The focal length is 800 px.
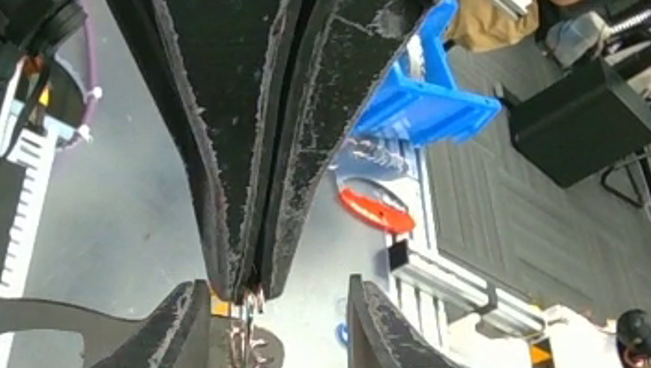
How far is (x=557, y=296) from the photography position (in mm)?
2923

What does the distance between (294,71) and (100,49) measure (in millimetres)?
606

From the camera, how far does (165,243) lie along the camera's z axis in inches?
24.92

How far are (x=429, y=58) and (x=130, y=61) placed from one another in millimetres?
435

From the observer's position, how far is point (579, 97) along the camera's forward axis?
122.89 inches

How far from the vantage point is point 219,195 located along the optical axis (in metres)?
0.13

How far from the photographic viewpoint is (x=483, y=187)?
2896mm

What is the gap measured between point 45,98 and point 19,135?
2.52 inches

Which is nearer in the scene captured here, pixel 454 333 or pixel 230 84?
pixel 230 84

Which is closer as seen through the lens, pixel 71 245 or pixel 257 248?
pixel 257 248

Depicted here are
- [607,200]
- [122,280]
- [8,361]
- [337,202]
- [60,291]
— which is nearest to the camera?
[8,361]

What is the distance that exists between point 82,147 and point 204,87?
532 millimetres

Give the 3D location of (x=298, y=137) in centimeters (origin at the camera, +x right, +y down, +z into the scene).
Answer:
(-0.5, -0.7, 12.7)

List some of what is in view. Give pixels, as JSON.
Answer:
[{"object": "keyring", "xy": [239, 367]}]

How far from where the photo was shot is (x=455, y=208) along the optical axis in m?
2.67

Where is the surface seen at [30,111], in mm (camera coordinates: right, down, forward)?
(-212, -52, 562)

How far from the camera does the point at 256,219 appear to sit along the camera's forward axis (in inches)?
5.56

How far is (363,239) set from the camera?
822 millimetres
